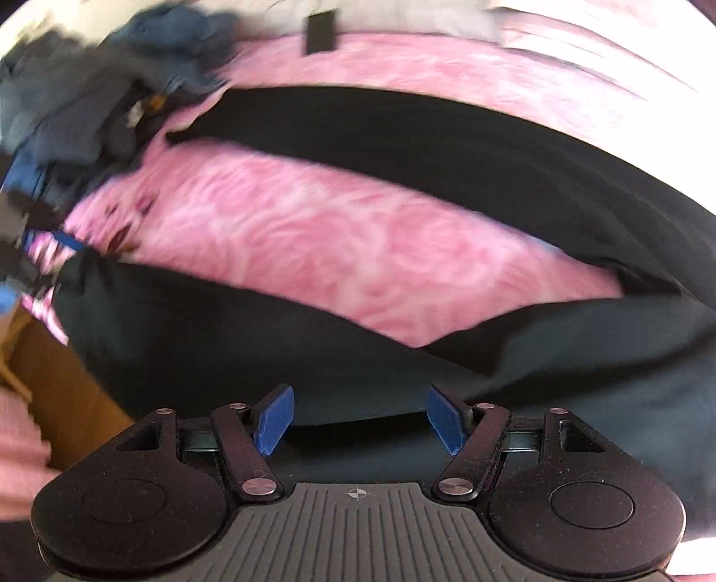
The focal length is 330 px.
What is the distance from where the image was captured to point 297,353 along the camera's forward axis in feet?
0.750

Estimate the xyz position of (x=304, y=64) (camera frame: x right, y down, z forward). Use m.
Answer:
(-0.071, -0.437, 0.465)

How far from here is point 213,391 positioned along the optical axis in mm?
225

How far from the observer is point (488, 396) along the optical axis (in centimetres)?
20.6

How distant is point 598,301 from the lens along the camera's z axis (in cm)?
22.1

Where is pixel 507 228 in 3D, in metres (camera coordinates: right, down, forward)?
(0.140, -0.076, 0.262)

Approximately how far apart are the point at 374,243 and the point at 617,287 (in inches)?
8.76

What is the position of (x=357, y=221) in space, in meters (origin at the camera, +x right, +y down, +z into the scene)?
(0.009, -0.078, 0.271)

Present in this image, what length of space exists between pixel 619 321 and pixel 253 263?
0.309 meters

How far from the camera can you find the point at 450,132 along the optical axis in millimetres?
328

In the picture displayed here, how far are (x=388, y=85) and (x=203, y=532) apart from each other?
20.10 inches

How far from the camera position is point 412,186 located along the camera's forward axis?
28.5 cm

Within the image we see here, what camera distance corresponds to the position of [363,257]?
10.05 inches

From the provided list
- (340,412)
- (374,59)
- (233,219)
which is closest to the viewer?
(340,412)

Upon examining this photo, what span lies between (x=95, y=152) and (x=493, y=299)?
0.484 metres

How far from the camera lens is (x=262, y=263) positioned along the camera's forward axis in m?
0.264

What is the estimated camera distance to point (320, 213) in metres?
0.280

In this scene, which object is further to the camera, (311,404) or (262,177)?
(262,177)

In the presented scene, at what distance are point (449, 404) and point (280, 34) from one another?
2.751ft

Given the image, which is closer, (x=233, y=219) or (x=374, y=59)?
(x=233, y=219)

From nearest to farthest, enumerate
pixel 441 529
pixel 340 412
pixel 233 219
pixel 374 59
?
pixel 441 529 → pixel 340 412 → pixel 233 219 → pixel 374 59

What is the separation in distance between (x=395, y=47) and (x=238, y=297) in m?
0.547

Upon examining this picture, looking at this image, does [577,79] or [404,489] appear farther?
[577,79]
